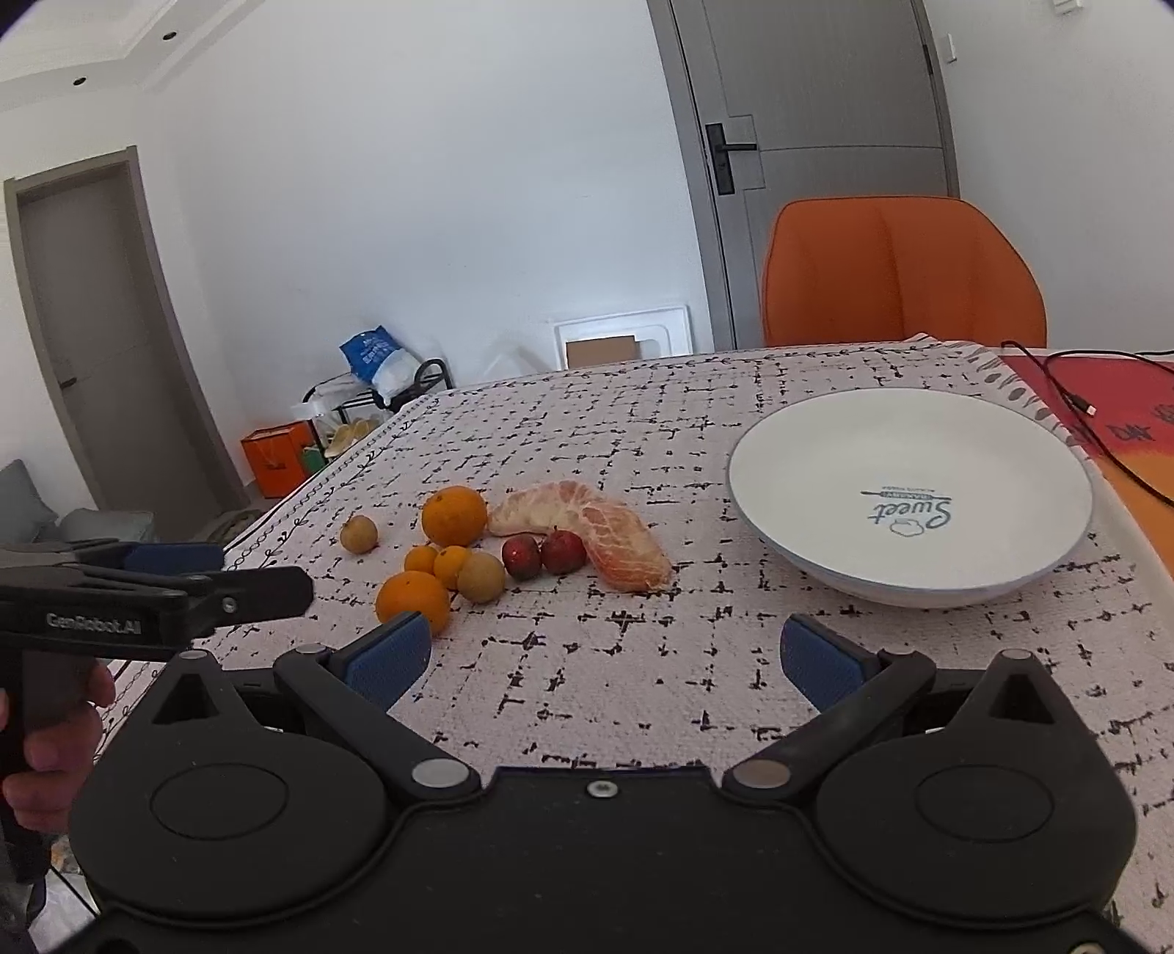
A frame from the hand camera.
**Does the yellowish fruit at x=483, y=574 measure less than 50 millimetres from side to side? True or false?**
true

